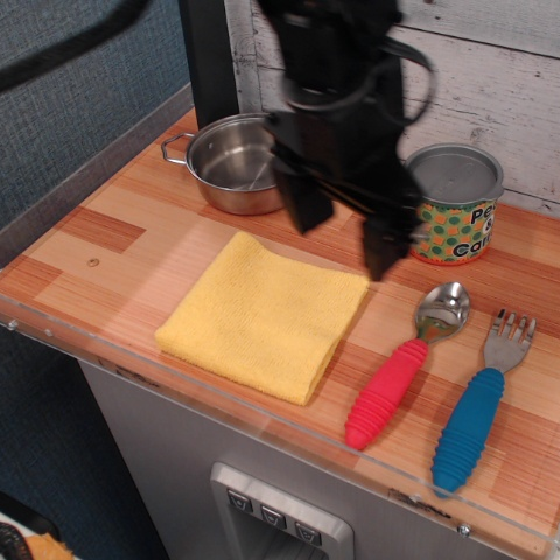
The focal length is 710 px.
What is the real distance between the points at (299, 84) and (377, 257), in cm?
9.5
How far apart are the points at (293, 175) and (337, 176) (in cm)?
4.2
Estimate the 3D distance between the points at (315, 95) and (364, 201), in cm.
6.5
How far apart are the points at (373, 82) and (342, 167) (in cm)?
4.1
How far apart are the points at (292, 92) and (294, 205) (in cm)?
9.0
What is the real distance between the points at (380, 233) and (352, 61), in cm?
8.1
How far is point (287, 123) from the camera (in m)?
0.36
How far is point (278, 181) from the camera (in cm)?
37.4
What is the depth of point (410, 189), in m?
0.32
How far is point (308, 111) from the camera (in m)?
0.29
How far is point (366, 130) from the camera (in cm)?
32.2
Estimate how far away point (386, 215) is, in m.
0.33
